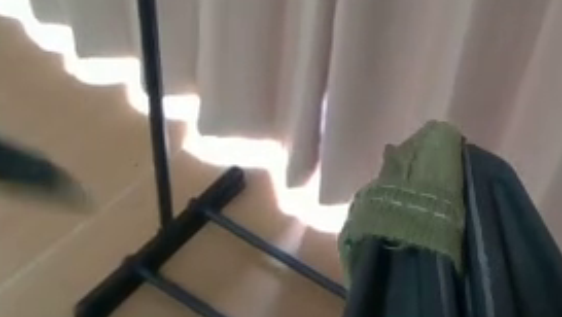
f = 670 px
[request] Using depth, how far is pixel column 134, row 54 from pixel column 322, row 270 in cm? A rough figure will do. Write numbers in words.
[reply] Fifty-eight centimetres
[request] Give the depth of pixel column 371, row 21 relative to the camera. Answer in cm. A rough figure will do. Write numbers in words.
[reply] Ninety-eight centimetres
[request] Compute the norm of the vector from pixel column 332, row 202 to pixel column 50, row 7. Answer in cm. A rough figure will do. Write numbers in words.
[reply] Sixty-nine centimetres
